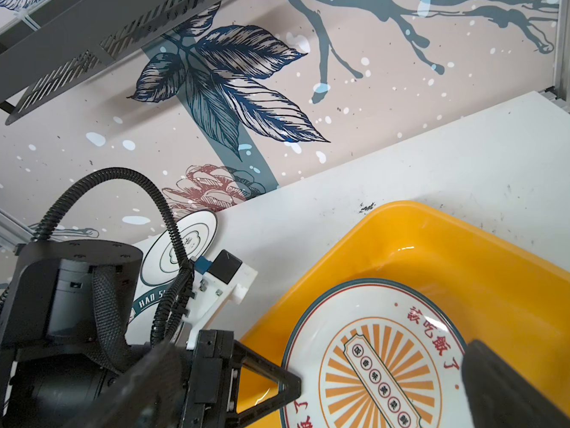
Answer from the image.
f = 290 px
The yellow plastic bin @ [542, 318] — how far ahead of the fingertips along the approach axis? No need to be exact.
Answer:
About 129 mm
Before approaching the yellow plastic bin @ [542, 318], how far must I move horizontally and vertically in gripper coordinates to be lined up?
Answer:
Right 206 mm / down 129 mm
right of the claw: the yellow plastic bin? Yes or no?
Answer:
Yes
